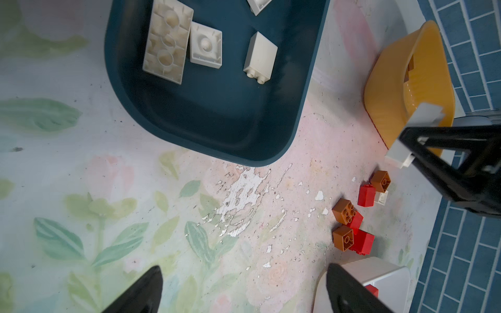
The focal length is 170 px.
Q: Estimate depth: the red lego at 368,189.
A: About 35.2 cm
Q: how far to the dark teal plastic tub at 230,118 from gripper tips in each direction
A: Left: 1.7 cm, up: 4.2 cm, forward: 15.2 cm
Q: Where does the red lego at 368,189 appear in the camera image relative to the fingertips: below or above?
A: Above
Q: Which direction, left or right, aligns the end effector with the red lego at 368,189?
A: Right
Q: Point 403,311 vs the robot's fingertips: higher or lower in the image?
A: Lower
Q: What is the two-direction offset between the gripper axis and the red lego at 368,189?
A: Right: 24.8 cm, down: 10.8 cm
